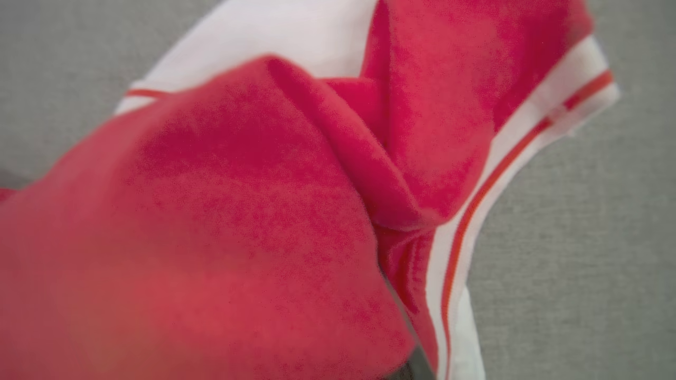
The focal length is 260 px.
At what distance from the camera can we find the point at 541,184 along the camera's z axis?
0.11 metres

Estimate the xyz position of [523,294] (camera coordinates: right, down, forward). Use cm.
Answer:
(7.6, 4.6, 10.4)

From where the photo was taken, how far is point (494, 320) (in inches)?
4.02

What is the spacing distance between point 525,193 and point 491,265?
0.04 metres

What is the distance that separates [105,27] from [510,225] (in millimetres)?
249

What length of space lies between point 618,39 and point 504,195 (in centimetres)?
11.5

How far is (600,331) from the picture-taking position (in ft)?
0.33

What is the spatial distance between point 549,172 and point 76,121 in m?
0.24

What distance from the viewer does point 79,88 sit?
14.4 centimetres

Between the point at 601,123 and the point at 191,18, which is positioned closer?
the point at 601,123

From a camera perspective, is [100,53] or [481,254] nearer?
[481,254]

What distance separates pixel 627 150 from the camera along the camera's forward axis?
4.53 inches

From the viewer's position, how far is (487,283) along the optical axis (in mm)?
105

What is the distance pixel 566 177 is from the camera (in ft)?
0.37

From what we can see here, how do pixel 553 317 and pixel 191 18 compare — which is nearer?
pixel 553 317

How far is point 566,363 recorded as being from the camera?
98mm

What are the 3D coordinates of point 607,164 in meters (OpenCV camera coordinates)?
(0.123, -0.008, 0.114)

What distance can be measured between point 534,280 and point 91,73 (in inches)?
9.89

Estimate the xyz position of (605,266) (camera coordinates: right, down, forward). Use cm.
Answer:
(11.3, 3.6, 10.4)

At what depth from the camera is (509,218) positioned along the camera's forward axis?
0.361 feet
